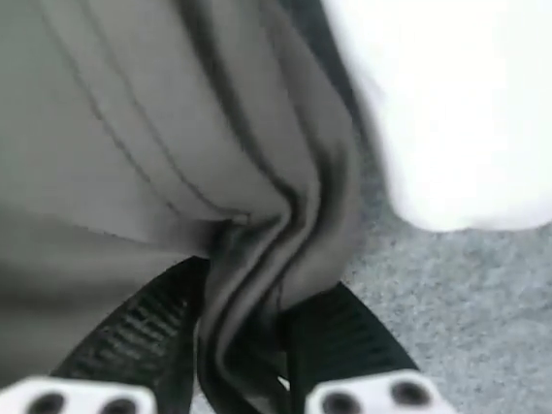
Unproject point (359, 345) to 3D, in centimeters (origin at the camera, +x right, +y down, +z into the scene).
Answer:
(1.7, 2.9, 9.2)

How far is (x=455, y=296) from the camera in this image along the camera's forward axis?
4.68 inches

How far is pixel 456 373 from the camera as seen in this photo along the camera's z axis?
140 millimetres

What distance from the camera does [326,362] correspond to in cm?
8.8

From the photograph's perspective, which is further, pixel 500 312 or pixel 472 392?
pixel 472 392

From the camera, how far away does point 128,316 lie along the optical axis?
3.85 inches

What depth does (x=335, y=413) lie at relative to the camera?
7.6cm

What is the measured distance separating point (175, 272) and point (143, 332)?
0.074 feet

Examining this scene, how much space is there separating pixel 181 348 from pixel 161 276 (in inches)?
1.00

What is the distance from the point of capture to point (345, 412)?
0.251ft

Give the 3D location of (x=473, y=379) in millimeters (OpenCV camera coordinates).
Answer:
(62, 54, 142)

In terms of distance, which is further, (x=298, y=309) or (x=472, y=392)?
(x=472, y=392)

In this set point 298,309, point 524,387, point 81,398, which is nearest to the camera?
point 81,398

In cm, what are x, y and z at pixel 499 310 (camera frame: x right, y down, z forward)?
(6.1, 2.8, 12.2)

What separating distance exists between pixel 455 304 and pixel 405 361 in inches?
1.60

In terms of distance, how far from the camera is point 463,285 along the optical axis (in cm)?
11.7

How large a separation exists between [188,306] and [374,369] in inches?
1.72

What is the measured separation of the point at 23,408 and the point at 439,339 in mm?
106

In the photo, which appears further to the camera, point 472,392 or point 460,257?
point 472,392

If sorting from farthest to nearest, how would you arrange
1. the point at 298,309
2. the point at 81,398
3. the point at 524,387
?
the point at 524,387 → the point at 298,309 → the point at 81,398

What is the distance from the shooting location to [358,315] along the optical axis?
0.102 metres

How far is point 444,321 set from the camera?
12.5 centimetres
